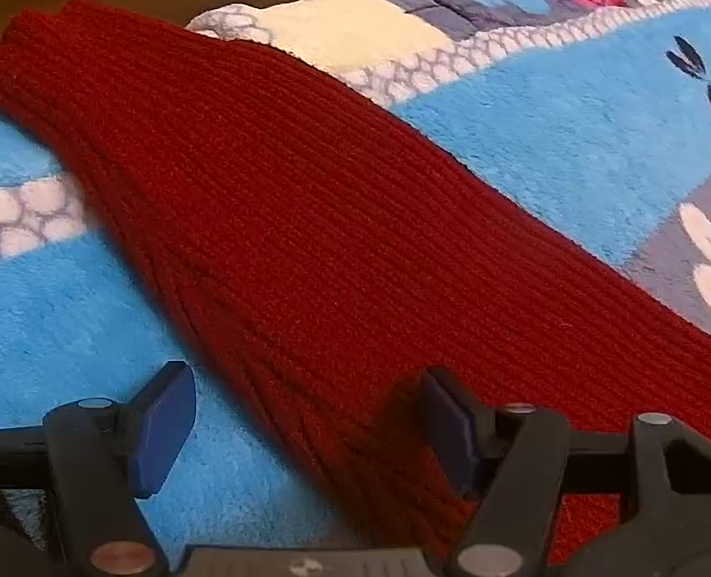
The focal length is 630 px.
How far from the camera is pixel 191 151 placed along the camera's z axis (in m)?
0.19

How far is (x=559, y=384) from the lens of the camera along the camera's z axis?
0.20 meters

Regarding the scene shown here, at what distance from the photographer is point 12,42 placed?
0.20 metres

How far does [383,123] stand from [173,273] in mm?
97

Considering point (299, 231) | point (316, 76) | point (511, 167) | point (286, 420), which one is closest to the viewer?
point (286, 420)

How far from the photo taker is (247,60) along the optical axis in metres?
0.22

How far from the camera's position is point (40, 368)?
151 mm

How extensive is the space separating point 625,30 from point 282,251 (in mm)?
315

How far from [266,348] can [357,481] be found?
0.142 ft

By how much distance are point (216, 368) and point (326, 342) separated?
0.03m

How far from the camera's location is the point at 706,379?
0.22 metres

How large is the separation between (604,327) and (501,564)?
0.17 meters

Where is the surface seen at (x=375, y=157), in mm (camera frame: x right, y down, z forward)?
(7, -45, 213)

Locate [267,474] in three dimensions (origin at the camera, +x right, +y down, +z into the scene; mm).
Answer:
(-23, 50, 160)

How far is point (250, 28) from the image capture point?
0.24 m

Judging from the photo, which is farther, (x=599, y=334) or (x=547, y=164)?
(x=547, y=164)

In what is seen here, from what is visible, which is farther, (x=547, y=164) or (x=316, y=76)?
(x=547, y=164)

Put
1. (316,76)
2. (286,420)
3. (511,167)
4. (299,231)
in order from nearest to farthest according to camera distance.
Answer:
(286,420), (299,231), (316,76), (511,167)

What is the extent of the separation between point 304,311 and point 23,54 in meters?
0.14

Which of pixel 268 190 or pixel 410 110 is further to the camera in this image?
pixel 410 110

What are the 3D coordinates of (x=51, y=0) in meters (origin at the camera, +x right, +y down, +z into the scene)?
(-0.540, -0.507, 0.930)

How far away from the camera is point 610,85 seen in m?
0.32

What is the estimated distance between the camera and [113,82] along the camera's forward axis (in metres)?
0.20
